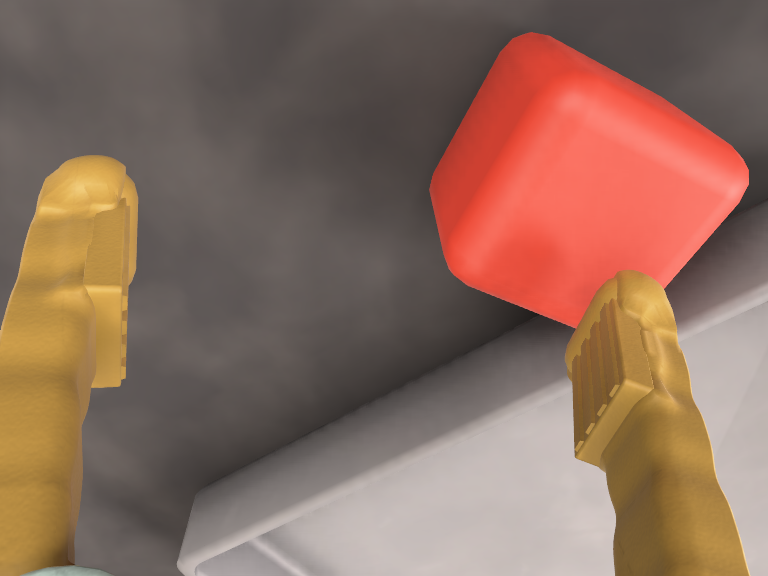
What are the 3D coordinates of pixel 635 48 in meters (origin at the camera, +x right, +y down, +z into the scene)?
(0.075, -0.071, 0.178)

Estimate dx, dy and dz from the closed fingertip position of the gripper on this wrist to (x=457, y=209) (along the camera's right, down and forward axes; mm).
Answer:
(22, -16, 19)

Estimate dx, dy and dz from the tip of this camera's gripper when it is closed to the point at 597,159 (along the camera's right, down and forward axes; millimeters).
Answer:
(50, -25, -3)

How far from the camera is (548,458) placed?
0.876 ft

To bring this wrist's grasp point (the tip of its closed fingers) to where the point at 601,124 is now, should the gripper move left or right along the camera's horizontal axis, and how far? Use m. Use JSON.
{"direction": "right", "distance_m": 0.050}

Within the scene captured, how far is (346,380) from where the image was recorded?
248 millimetres

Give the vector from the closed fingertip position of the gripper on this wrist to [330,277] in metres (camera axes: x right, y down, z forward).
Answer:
(-0.017, 0.000, 0.084)

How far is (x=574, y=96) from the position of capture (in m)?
0.128

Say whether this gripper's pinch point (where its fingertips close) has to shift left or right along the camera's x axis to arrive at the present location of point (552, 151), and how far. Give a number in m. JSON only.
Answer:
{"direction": "right", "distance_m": 0.040}

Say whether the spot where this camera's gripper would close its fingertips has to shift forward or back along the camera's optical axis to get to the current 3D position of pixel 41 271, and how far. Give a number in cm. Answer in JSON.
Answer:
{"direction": "back", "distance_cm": 4.2}

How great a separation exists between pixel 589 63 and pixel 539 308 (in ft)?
0.206

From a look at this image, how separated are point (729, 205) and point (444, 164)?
7.6cm

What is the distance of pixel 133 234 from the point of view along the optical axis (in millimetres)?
120

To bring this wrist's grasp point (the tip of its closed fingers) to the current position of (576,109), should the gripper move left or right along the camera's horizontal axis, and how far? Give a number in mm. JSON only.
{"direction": "right", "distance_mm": 44}

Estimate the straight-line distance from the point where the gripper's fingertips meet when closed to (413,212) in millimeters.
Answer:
74

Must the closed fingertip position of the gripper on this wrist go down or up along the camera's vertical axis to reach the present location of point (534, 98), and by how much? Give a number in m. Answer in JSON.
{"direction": "up", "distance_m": 0.038}

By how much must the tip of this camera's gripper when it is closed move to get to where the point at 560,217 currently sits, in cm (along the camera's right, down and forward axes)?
(4.4, -1.3, 0.5)

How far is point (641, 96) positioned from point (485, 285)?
0.186 ft

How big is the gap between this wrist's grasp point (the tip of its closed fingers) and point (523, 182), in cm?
4.0

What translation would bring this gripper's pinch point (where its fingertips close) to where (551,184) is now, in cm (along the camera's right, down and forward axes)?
(4.1, -2.0, 0.0)
